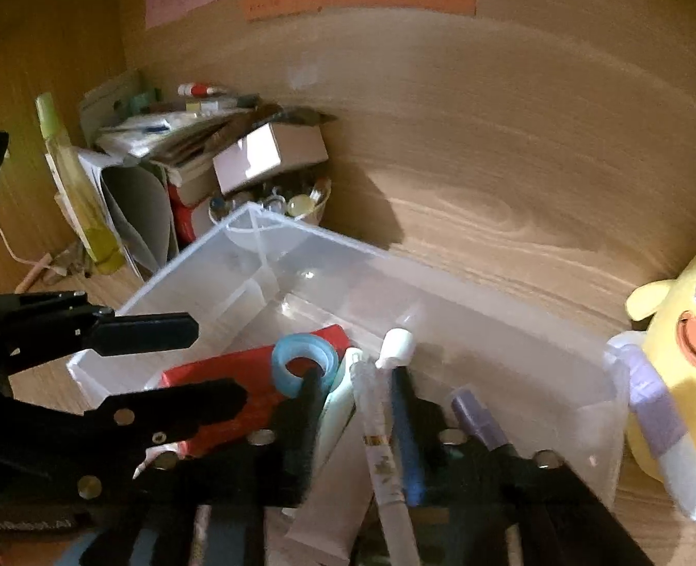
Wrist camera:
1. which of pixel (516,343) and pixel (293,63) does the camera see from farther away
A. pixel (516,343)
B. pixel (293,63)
B
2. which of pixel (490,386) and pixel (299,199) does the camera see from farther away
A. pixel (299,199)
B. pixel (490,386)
A
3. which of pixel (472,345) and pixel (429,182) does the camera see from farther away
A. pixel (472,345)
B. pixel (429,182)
B
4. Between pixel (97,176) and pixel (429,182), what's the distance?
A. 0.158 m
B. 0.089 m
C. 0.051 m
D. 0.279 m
D
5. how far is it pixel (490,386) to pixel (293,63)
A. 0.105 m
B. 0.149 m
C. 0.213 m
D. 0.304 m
D
